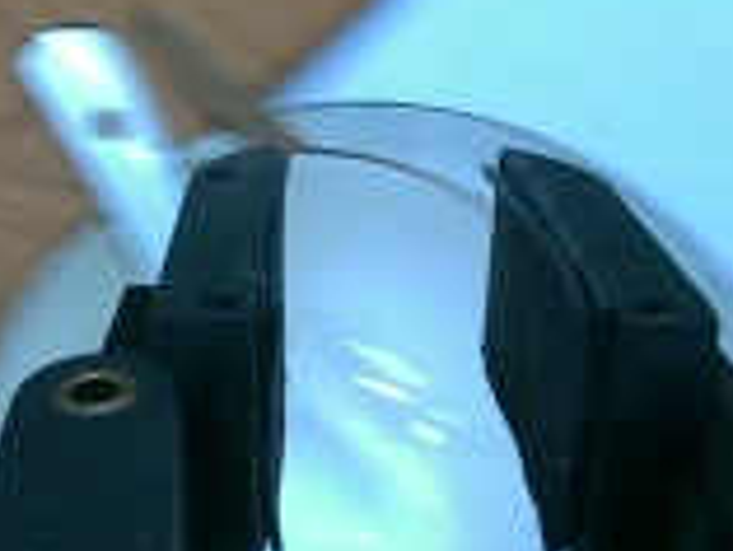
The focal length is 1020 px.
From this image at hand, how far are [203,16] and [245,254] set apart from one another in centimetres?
23.0

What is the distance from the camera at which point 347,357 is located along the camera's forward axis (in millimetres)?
224

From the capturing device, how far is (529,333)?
91mm

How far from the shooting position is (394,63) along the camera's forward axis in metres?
0.305

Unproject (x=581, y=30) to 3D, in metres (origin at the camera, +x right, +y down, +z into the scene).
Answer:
(0.068, -0.079, 0.325)

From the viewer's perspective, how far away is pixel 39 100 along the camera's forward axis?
0.175m

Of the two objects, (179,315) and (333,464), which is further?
(333,464)

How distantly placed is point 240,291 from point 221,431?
0.035ft

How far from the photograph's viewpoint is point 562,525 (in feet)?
0.273

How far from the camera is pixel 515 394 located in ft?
0.310

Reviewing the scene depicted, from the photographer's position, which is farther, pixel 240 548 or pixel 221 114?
pixel 221 114

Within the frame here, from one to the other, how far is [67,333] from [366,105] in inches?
4.37

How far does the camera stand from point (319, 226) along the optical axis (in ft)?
0.665

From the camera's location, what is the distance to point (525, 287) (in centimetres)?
9.3

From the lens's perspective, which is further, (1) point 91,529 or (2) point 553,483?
(2) point 553,483

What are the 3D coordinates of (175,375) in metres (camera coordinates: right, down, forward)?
(-0.014, 0.007, 0.076)

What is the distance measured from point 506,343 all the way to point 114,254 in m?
0.102

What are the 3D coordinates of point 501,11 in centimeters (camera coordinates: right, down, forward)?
(4.3, -8.5, 32.2)

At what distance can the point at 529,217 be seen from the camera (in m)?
0.093

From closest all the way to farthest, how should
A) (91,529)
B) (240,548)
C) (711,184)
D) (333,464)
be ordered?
(91,529) → (240,548) → (333,464) → (711,184)

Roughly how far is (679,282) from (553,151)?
0.723ft

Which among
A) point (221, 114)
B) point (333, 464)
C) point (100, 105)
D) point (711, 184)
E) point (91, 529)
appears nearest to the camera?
point (91, 529)

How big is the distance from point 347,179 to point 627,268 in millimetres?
117
